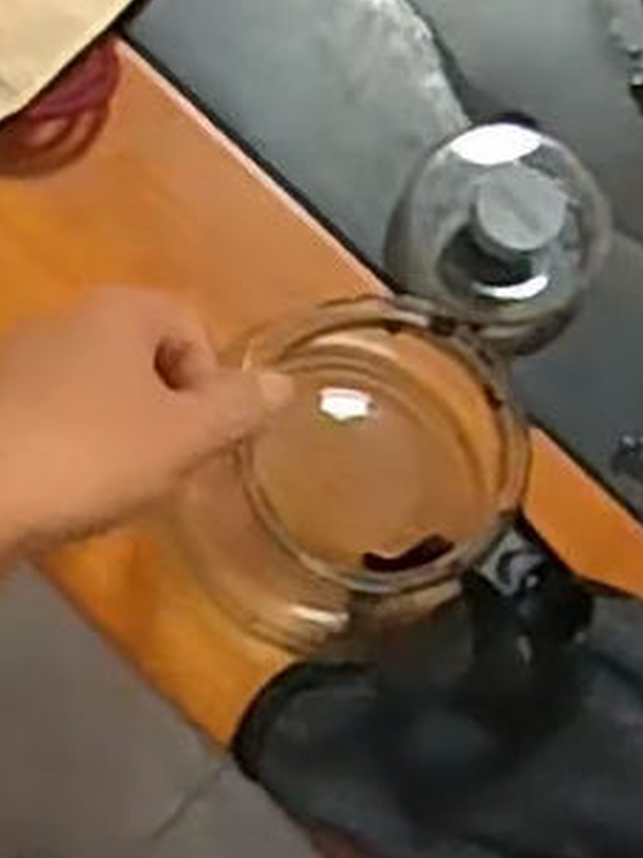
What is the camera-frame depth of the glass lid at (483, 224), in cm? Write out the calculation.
Edge pixels: (555, 138), (447, 320)
Real size across the view: about 8.0 cm
Size in pixels = sqrt((555 - 447)^2 + (320 - 138)^2) = 212 px
Focal length: about 1770 px
Distance = focal length * real size / size in pixels = 1770 * 8.0 / 212 = 66.8 cm
